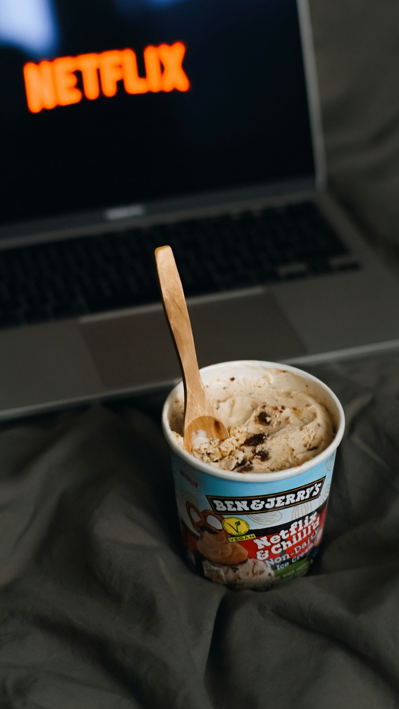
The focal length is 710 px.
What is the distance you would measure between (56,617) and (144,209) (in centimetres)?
59

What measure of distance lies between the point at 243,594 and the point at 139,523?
0.10 metres

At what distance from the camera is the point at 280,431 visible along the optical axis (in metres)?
0.52

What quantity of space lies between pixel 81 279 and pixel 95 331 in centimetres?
10

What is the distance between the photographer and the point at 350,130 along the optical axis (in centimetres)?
110

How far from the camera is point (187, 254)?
89 cm

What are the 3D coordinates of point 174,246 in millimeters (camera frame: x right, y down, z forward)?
(-32, -136, 897)

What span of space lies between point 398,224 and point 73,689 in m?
0.68

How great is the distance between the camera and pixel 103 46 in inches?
34.4

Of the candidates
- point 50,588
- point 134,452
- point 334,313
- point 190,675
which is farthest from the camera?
point 334,313

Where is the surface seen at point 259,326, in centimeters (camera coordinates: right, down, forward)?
(7, -3, 78)

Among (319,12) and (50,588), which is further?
(319,12)

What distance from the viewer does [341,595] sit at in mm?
531

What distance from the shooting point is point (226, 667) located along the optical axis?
50cm

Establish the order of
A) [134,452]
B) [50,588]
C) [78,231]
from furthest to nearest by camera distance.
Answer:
[78,231] > [134,452] > [50,588]

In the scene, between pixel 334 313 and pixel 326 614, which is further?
pixel 334 313

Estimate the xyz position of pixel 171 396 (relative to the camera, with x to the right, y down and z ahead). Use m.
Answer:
(-0.02, 0.03, 0.54)

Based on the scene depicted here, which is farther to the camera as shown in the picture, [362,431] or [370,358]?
[370,358]

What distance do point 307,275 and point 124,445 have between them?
0.33 meters

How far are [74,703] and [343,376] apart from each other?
38cm

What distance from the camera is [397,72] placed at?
1067mm

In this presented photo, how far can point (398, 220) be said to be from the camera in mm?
922

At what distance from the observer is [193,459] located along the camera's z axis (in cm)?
48
